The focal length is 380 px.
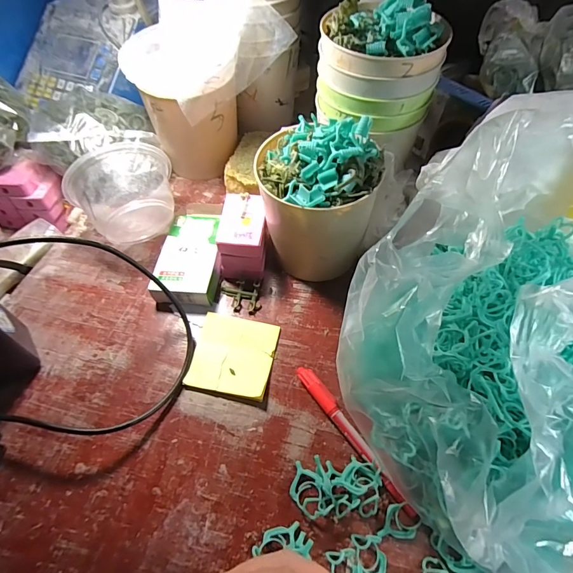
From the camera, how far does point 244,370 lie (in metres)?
0.351

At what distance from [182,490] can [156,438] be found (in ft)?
0.158

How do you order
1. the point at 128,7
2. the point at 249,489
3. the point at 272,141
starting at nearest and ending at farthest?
the point at 249,489, the point at 272,141, the point at 128,7

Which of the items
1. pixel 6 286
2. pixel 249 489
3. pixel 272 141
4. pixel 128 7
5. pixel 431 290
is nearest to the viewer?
pixel 431 290

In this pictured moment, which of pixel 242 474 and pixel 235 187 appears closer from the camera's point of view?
pixel 242 474

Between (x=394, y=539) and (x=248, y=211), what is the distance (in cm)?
31.0

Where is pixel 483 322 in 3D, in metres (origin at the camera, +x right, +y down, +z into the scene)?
(0.128, 0.023, 0.245)

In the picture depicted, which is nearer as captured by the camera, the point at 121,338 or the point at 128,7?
the point at 121,338

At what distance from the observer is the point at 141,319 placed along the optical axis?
385mm

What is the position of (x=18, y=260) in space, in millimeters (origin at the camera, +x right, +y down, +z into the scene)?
(-299, -29, 422)

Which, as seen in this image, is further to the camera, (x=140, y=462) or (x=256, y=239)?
(x=256, y=239)

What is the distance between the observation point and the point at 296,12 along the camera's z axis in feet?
1.423

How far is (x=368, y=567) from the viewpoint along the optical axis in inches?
10.54

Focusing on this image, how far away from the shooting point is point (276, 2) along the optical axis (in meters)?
0.395

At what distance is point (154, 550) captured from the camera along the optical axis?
10.87 inches

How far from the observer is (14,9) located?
19.50 inches

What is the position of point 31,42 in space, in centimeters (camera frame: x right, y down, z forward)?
(-35.4, -33.8, 52.3)

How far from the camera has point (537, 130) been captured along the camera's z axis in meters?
0.270

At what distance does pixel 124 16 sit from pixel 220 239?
0.368 m

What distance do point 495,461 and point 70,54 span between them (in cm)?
65.4

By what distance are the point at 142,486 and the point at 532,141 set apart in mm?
393

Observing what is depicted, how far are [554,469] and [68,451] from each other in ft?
1.120

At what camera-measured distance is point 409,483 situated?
0.857 ft
